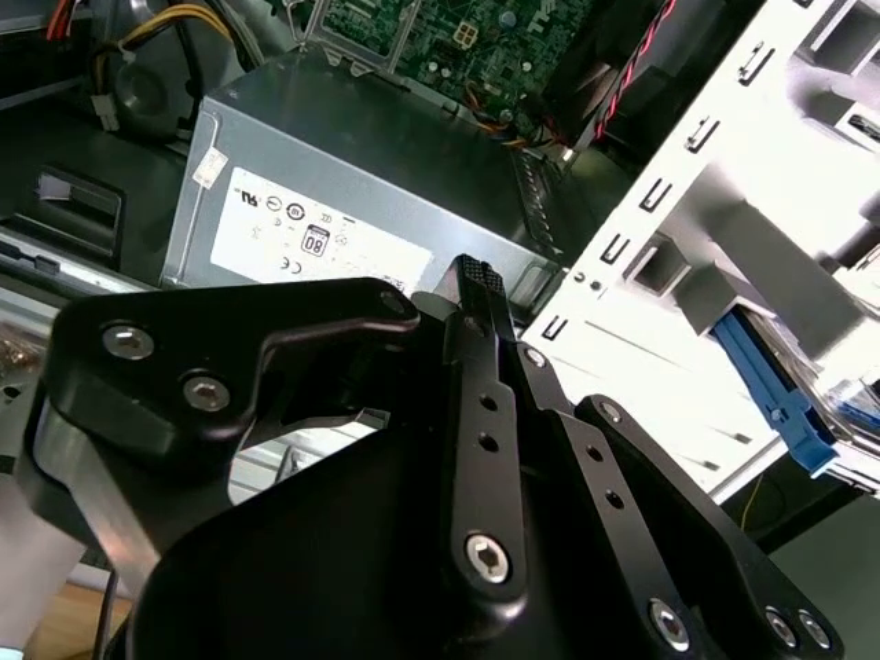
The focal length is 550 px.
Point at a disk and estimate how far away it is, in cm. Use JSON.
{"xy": [773, 396], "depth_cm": 29.5}
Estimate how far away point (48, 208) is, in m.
0.206
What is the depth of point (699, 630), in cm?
6.6
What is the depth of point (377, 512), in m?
0.074
